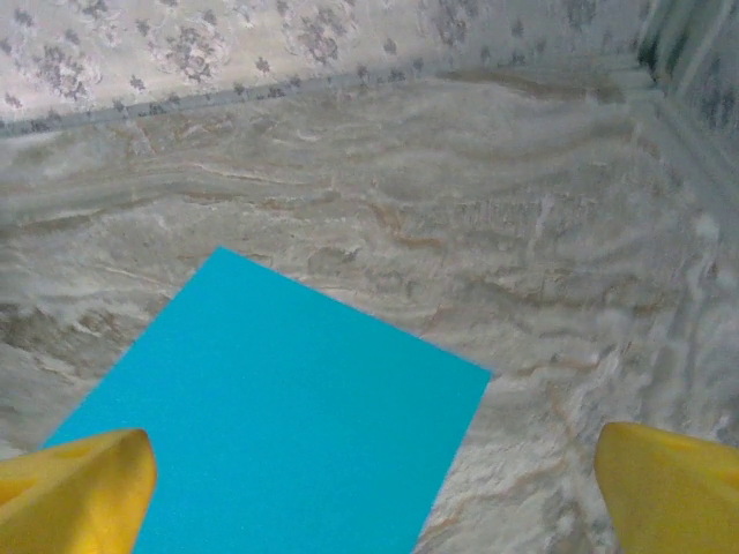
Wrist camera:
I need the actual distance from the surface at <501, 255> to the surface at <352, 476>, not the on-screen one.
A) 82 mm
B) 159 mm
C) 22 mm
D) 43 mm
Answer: B) 159 mm
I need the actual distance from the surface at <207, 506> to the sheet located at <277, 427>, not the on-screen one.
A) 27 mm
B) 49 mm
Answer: B) 49 mm
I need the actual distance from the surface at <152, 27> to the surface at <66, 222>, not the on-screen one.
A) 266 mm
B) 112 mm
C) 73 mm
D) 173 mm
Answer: D) 173 mm
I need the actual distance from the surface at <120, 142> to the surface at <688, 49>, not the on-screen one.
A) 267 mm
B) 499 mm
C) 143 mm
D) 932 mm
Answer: B) 499 mm
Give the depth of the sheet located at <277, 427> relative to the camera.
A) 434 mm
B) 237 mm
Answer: B) 237 mm
